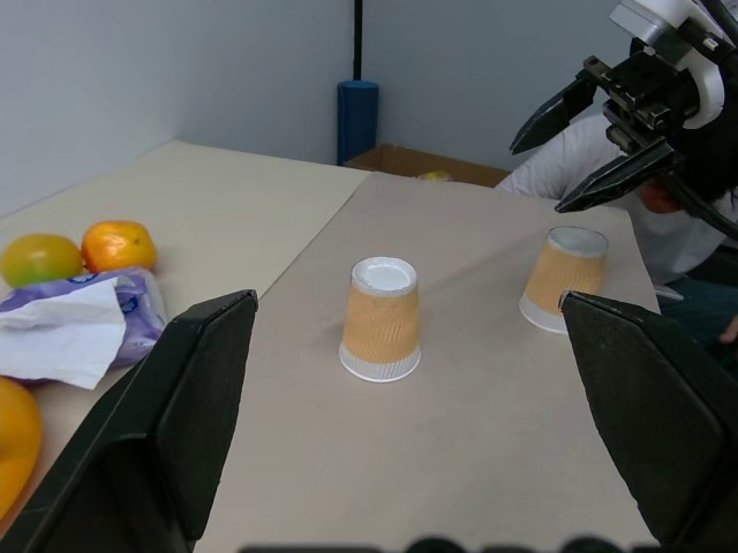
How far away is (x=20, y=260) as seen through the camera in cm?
41.3

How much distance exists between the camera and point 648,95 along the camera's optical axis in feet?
0.851

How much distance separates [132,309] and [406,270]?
22.8cm

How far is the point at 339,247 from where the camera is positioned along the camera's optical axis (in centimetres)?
55.0

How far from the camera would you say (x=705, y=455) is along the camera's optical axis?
0.061 m

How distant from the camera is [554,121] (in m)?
0.332

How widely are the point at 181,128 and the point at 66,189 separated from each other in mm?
270

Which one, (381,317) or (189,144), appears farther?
(189,144)

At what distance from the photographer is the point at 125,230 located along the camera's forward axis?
0.451 metres

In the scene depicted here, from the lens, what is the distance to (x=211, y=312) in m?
0.080

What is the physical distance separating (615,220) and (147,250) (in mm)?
592

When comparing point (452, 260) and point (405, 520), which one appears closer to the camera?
point (405, 520)

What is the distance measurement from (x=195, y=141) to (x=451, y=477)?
83.0cm

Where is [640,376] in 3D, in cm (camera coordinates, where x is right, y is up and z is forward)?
(4.6, -1.6, 7.5)

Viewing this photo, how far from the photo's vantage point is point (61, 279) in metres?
0.405

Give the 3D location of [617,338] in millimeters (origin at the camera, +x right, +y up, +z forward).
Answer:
(46, -10, 81)

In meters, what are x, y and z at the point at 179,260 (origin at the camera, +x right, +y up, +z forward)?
(-0.211, 0.023, 0.513)

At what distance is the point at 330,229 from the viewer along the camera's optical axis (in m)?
0.586

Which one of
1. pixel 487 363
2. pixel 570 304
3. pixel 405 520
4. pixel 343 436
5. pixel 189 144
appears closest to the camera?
pixel 570 304

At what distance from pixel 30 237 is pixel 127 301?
0.482 ft

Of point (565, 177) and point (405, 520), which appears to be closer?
point (405, 520)

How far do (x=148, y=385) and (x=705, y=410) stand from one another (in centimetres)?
7.7

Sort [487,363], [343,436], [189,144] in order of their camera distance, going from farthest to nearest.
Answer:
[189,144] → [487,363] → [343,436]
